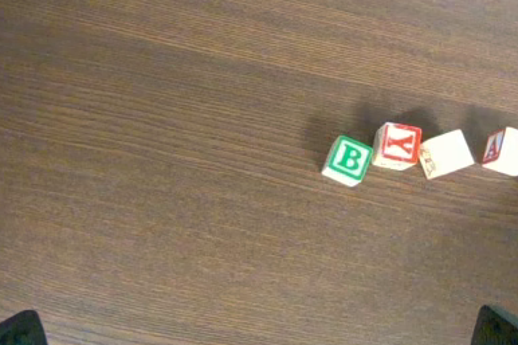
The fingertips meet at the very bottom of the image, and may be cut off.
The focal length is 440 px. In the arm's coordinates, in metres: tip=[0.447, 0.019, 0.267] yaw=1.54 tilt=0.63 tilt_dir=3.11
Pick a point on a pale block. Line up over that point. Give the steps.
Pale block: pixel (444, 152)
Spot straight below the gripper: (258, 276)
Error right in the picture ~ 0.149 m
Error up in the picture ~ 0.101 m
Picture right, in the arm's axes = (cos(yaw), sin(yaw)) = (cos(1.54), sin(1.54)) = (0.031, 1.000)
Picture up, in the arm's axes = (-sin(yaw), cos(yaw)) = (-1.000, 0.031)
Move = error right * picture right + error up * picture up = 0.149 * (0.031, 1.000) + 0.101 * (-1.000, 0.031) = (-0.096, 0.152) m
New position = tip + move = (0.447, 0.019) + (-0.096, 0.152) = (0.351, 0.171) m
Distance to move = sqrt((-0.096)**2 + 0.152**2) = 0.180 m
Lined up already (within 0.02 m)? 0.180 >= 0.02, so no
